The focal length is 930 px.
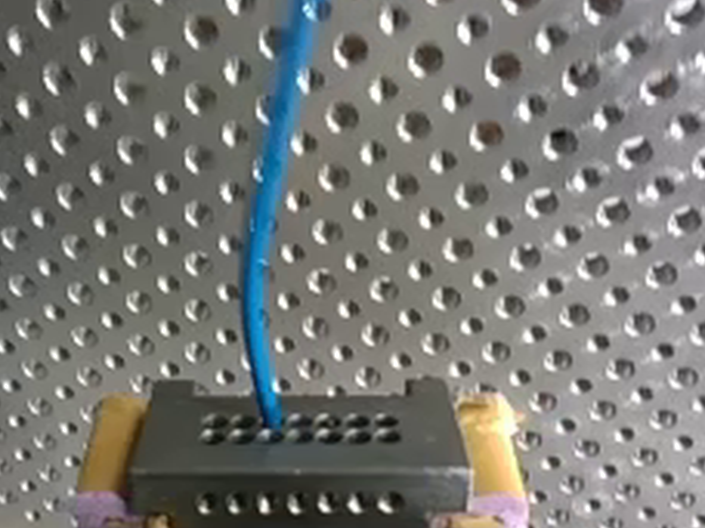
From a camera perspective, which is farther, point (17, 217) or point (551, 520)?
point (551, 520)

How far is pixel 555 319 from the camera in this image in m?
0.30

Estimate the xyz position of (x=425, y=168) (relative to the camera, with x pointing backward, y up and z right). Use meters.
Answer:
(-0.267, 0.027, 0.021)

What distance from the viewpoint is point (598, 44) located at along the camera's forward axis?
242 millimetres

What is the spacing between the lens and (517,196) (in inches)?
10.65

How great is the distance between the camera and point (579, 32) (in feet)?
0.79

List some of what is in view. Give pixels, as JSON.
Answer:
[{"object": "dark connector", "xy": [298, 452]}]

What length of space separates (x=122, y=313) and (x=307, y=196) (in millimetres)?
79

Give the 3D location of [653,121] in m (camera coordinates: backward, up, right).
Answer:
(-0.254, 0.037, 0.079)

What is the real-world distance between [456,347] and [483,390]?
0.076ft

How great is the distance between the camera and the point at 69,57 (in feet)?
0.83

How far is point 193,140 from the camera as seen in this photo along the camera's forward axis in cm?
26.7

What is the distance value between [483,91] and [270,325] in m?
0.11

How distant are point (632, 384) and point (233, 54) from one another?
0.17 m

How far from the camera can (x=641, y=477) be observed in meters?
0.34

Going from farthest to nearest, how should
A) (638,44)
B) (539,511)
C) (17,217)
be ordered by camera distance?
(539,511) > (17,217) > (638,44)

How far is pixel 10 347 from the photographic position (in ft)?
1.07

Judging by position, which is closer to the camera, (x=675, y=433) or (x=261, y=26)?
(x=261, y=26)
